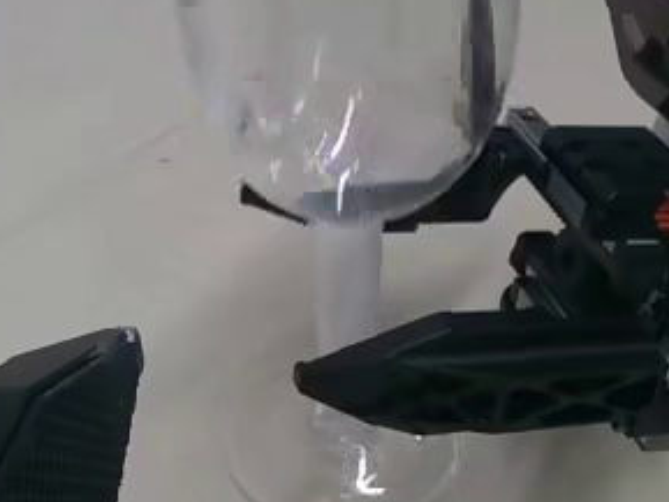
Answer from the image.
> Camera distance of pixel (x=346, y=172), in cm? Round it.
18 cm
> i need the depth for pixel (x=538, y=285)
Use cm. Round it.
22 cm
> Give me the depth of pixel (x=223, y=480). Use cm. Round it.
26 cm
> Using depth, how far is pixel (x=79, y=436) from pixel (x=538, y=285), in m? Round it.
0.15 m
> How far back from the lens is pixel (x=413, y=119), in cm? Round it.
18 cm
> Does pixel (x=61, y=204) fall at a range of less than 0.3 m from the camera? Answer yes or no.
no
